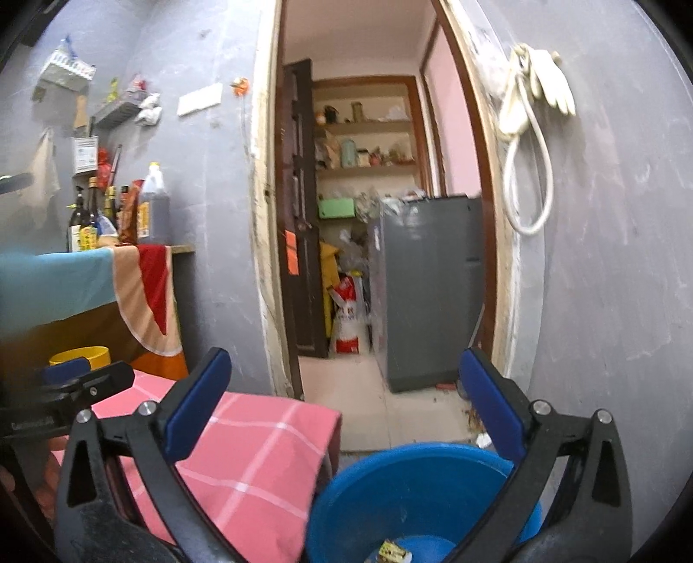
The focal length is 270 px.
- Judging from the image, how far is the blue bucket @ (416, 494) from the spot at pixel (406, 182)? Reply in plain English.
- The distance is about 77.7 in.
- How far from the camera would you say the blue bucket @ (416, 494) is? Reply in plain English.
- That's 11.8 in.
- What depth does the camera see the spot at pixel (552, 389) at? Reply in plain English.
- 21.1 in or so.
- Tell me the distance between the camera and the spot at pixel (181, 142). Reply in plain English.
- Close to 26.4 in.
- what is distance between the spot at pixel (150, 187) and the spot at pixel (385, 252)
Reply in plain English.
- About 33.3 in.
